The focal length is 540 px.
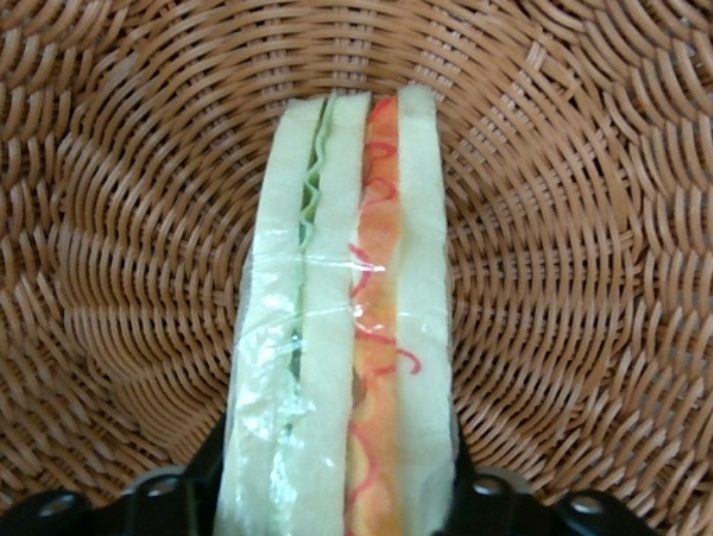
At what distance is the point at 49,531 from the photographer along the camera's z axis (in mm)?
103

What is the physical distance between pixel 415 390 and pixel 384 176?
0.06 metres

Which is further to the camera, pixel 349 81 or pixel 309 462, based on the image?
pixel 349 81

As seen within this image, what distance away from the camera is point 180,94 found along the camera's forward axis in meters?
0.18

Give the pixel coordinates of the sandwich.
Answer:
(353, 325)

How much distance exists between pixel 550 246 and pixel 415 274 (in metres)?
0.07

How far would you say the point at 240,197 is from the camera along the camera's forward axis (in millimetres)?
192

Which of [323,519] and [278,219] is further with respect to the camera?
[278,219]

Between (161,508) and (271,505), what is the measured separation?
0.02 m

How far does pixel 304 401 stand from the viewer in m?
0.12

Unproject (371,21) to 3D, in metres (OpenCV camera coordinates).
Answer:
(0.005, -0.079, 0.171)

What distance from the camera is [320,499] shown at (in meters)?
0.12

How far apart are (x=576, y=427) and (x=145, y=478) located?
0.16 m

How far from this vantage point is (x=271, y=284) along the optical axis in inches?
5.40

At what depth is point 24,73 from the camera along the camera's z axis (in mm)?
171

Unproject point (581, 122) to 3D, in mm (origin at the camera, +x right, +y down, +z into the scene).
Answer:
(74, -48, 174)

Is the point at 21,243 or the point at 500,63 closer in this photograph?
the point at 500,63

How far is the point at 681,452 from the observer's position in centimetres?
17.7
